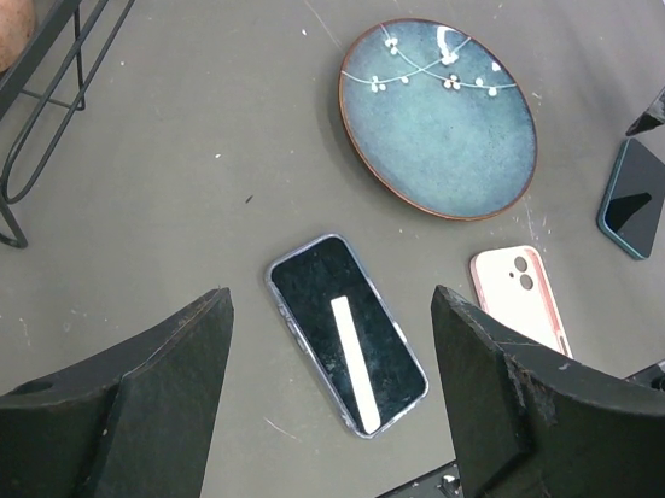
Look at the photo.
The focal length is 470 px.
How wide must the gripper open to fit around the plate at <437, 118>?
20.8 cm
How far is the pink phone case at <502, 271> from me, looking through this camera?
44.0 cm
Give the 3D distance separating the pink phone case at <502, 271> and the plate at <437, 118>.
15.9 cm
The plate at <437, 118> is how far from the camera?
45.6 cm
